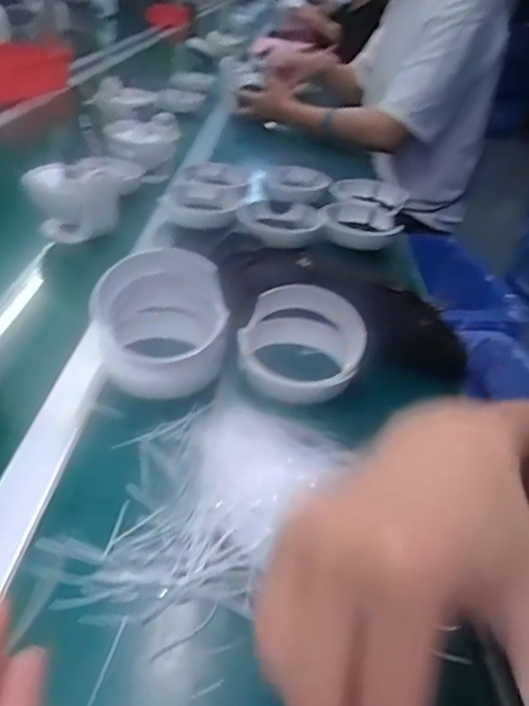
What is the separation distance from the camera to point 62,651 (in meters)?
0.321

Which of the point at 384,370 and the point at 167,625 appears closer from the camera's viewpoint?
the point at 167,625

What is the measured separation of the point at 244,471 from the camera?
44.6cm

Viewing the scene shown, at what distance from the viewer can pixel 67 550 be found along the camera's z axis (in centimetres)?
38.1

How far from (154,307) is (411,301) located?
273 millimetres

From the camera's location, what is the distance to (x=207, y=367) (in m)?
0.522

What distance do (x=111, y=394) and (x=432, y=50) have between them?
109.0cm

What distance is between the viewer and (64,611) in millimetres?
344

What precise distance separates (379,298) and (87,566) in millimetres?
396

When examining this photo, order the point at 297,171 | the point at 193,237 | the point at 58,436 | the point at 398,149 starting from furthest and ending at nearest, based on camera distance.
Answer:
1. the point at 398,149
2. the point at 297,171
3. the point at 193,237
4. the point at 58,436

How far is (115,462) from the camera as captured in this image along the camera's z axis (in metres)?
0.457

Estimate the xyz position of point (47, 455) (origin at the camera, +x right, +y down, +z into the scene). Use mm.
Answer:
(-194, 92, 512)

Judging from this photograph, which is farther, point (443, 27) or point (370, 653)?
point (443, 27)

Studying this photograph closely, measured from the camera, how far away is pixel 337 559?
0.158 m

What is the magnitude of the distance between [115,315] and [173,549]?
29.3cm

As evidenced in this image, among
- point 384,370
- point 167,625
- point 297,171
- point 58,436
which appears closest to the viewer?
point 167,625

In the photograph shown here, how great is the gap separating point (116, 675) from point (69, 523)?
118mm

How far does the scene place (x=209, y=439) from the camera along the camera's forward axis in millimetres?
480

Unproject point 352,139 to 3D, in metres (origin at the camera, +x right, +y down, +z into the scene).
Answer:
(0.211, -0.513, 1.411)

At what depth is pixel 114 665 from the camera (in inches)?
12.58

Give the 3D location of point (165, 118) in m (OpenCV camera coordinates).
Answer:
(-0.174, -0.412, 1.030)

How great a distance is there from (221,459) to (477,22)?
114.7 centimetres

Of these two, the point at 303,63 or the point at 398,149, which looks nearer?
the point at 398,149
